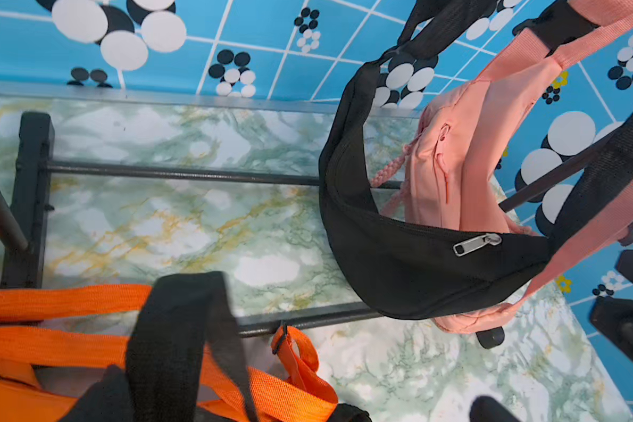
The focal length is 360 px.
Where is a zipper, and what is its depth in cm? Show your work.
Location: (491, 238)
Endpoints: (453, 251), (500, 236)
Size in the image = √((500 − 453)² + (251 − 236)²) = 49 px
Real size ≈ 4.4 cm
Distance from the camera = focal length × real size ÷ size in the image = 360 × 4.4 ÷ 49 = 32.3 cm
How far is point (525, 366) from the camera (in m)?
0.54
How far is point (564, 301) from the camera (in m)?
0.66
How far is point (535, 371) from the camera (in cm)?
54.4
